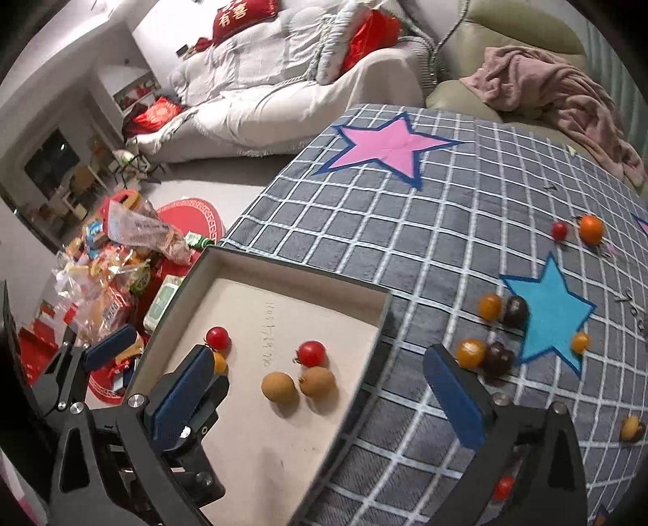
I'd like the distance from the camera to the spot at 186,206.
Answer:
approx. 30.9 in
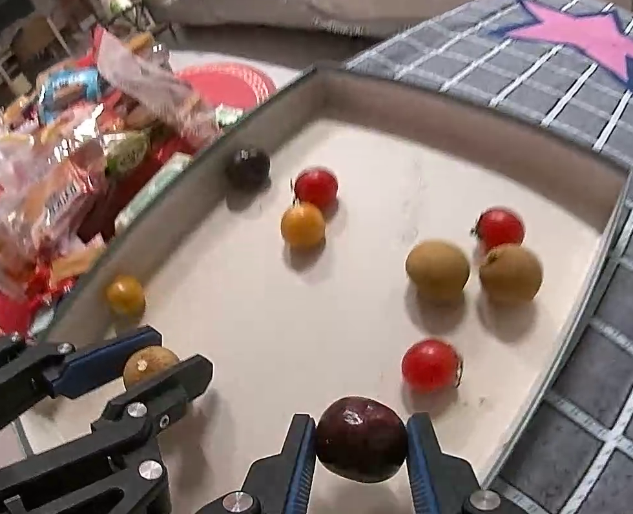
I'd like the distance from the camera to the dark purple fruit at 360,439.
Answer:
approx. 3.9 in
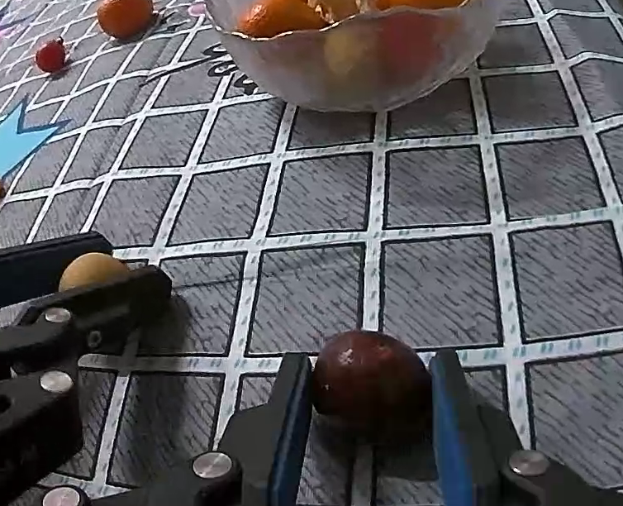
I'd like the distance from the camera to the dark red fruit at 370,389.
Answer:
approx. 4.2 in
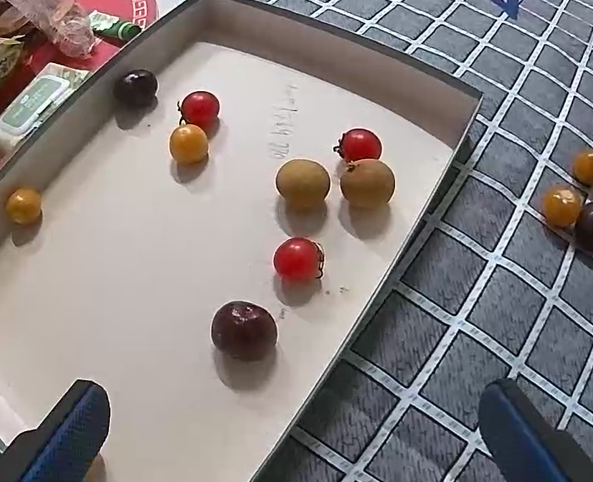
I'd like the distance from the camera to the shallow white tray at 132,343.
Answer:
approx. 7.8 in
